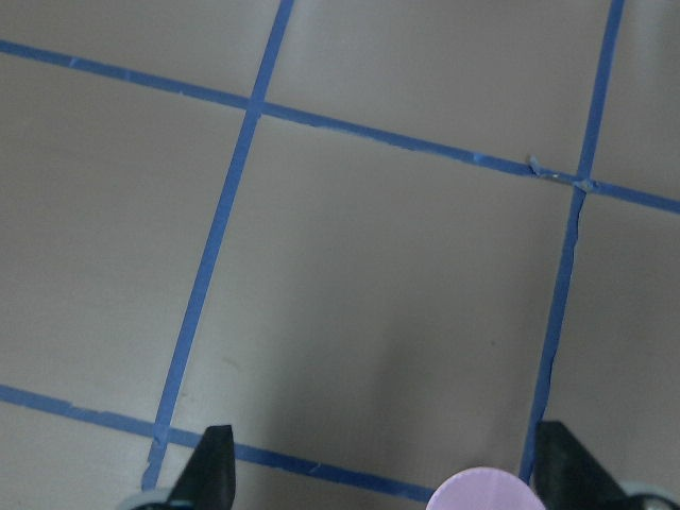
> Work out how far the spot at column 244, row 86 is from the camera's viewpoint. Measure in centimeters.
About 36.6cm
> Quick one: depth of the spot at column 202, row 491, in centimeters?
About 11.3cm
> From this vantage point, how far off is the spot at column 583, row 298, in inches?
About 15.9in
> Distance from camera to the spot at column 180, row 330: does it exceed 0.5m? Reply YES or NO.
NO
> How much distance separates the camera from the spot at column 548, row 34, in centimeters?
About 39.3cm
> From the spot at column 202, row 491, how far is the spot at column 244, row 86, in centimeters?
About 31.3cm
